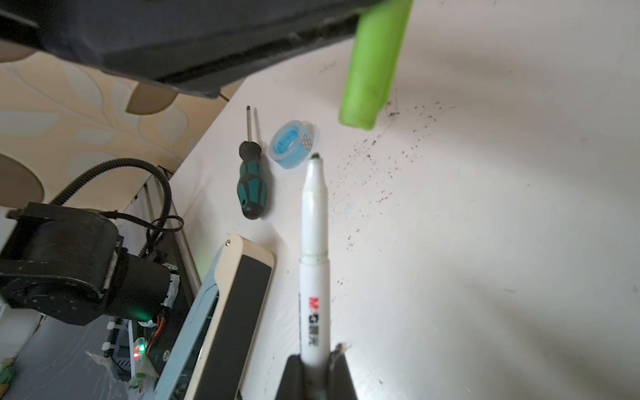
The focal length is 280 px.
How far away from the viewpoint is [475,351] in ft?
0.50

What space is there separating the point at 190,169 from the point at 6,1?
43.3 centimetres

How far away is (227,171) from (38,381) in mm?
454

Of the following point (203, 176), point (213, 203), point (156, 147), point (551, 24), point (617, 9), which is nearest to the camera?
point (617, 9)

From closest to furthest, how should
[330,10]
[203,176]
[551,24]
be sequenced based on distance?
[330,10] → [551,24] → [203,176]

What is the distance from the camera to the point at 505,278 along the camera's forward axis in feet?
0.53

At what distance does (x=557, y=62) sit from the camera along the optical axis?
0.20 metres

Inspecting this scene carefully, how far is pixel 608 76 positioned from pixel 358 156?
17.2 cm

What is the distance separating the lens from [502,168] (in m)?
0.19

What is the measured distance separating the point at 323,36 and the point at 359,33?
0.01 metres

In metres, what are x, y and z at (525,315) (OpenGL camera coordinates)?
(0.110, -0.058, -0.149)

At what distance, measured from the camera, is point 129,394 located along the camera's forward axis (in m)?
0.29

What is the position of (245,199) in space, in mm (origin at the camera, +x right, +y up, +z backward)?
(-78, 0, -291)

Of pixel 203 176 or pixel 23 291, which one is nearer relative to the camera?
pixel 23 291

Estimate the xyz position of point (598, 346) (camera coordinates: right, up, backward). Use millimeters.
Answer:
(129, -65, -129)

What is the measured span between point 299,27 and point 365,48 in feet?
0.06

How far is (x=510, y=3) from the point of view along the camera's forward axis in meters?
0.25

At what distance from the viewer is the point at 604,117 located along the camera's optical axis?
0.17 m

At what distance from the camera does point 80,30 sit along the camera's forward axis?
66 millimetres

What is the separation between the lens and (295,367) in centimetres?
8.1

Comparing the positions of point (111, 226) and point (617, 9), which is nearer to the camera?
point (617, 9)

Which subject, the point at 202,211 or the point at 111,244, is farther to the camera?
the point at 202,211

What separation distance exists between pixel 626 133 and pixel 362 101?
18.1 centimetres
